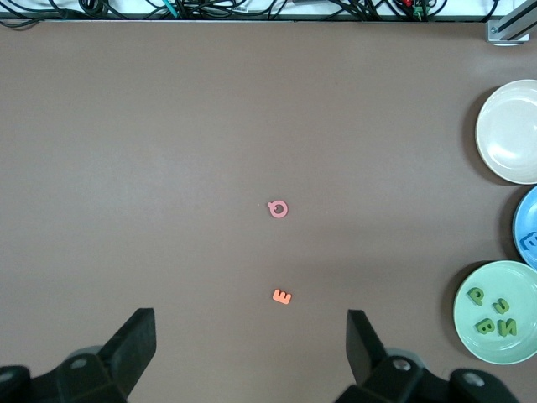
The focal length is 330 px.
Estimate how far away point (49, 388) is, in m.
0.099
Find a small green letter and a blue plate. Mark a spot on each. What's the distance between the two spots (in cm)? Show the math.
Small green letter: pixel (476, 293), depth ≈ 63.0 cm
Blue plate: pixel (524, 222), depth ≈ 63.0 cm
Gap in the image plane ≈ 16.8 cm
Depth gap = 63.0 − 63.0 = 0.0 cm
Distance = √(gap in the image plane² + depth gap²) = √(16.8² + 0.0²) = 16.8 cm
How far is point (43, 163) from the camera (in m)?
0.605
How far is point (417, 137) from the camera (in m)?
0.633
